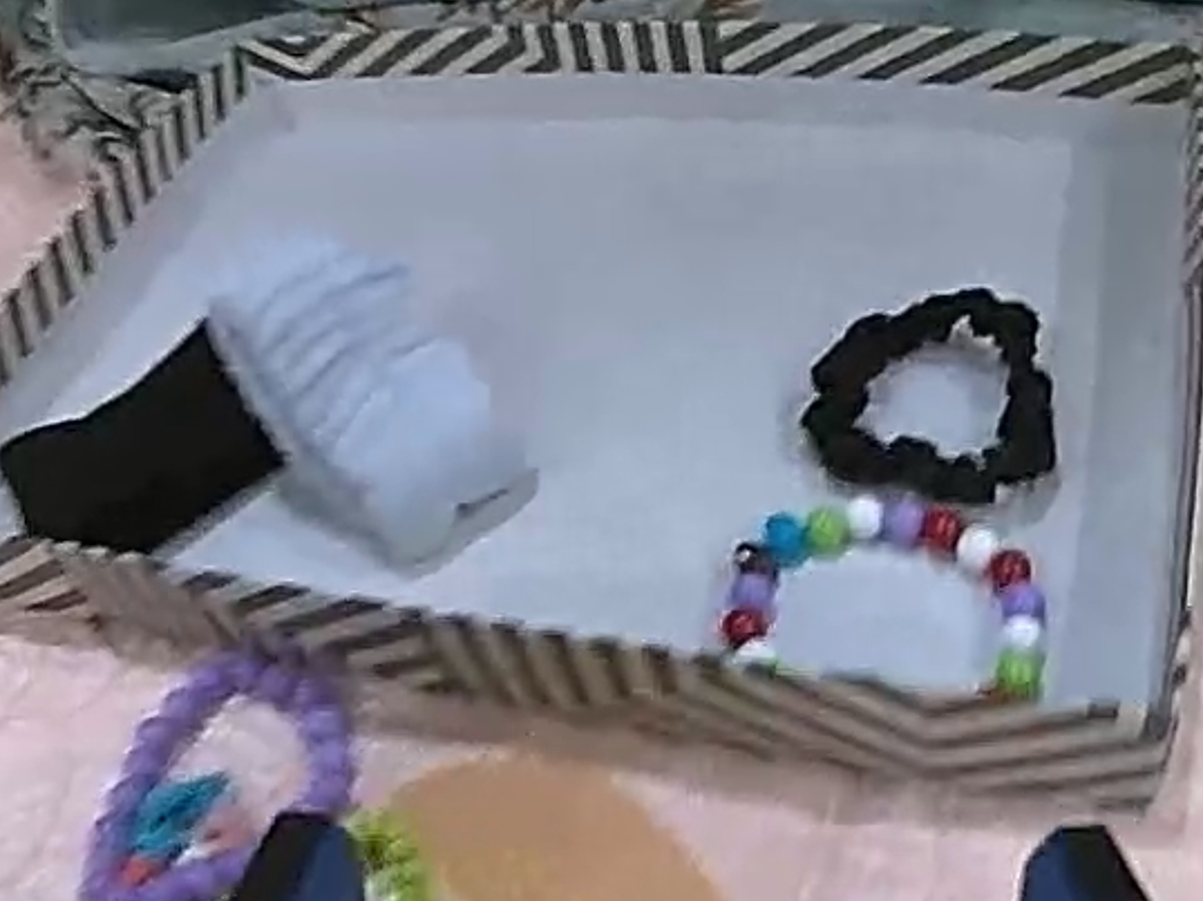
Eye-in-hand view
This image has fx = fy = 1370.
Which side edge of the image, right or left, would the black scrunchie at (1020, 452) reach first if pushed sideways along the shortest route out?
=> right
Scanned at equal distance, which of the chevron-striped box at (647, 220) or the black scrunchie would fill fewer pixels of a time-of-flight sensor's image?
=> the black scrunchie
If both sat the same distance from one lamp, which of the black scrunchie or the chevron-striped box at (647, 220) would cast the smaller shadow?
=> the black scrunchie
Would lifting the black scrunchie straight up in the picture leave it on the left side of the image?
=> no
